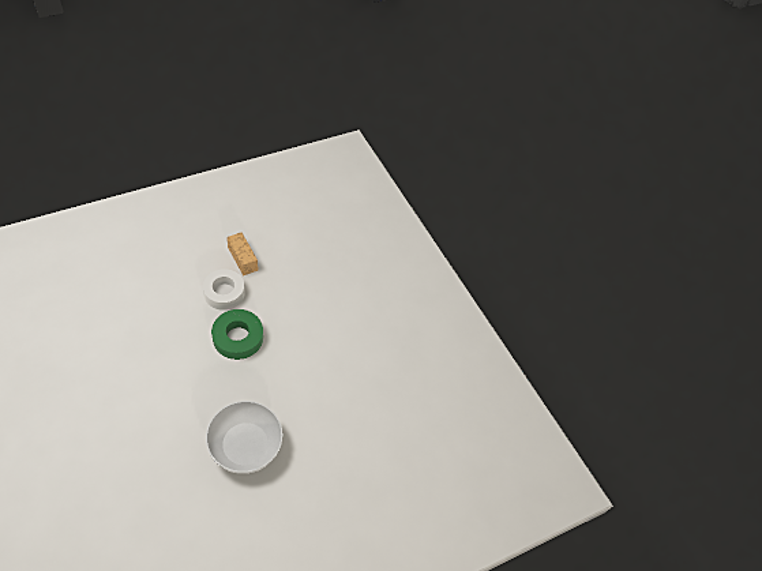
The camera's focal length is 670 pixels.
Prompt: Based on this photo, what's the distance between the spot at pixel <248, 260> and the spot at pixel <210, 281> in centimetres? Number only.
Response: 6

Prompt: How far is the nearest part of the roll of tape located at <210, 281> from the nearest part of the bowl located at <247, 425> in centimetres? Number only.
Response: 16

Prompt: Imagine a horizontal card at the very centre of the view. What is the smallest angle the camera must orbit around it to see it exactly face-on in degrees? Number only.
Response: 36

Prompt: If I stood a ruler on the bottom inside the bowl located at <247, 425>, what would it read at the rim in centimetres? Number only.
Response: 3

